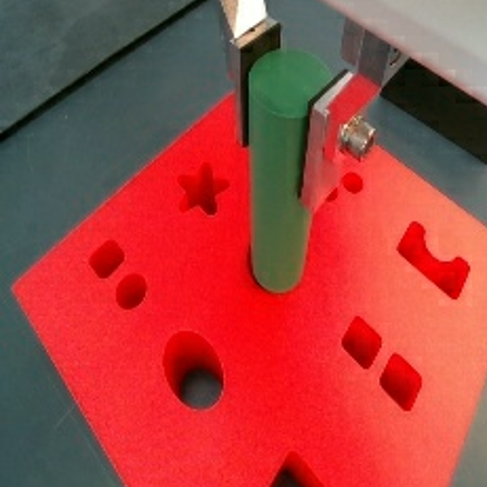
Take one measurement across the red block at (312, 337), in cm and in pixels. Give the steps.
Actual size ≈ 25.4 cm
Opposite edges: (53, 251), (479, 393)
Apparent size = sqrt((479 - 53)^2 + (393 - 251)^2) = 449 px
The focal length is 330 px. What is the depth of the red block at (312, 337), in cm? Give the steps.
Depth = focal length * actual size / apparent size = 330 * 25.4 / 449 = 18.7 cm
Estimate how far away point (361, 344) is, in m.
0.198
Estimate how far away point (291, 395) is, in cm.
17.1
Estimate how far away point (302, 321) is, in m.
0.189
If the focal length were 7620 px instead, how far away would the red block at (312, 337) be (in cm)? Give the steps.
Depth = focal length * actual size / apparent size = 7620 * 25.4 / 449 = 431.1 cm
